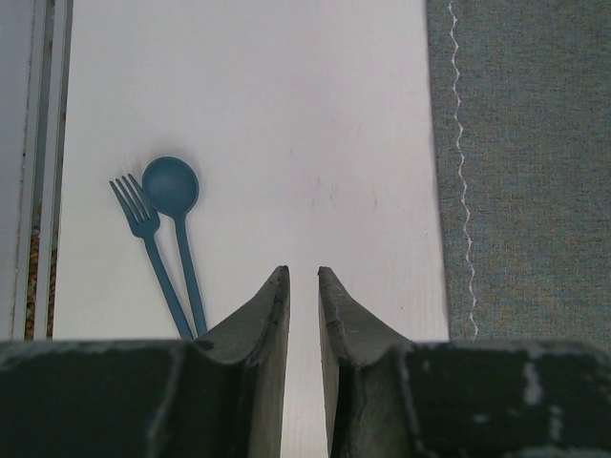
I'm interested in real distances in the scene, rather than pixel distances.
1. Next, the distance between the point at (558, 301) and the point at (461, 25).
~235 millimeters.
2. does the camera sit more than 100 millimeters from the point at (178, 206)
Yep.
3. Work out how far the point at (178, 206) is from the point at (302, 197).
~95 millimeters.
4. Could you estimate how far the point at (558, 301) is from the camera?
~287 millimeters.
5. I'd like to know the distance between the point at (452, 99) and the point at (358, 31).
~95 millimeters.
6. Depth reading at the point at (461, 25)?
~303 millimeters.
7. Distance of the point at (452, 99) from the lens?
~298 millimeters.
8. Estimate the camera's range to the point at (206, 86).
~300 millimeters.
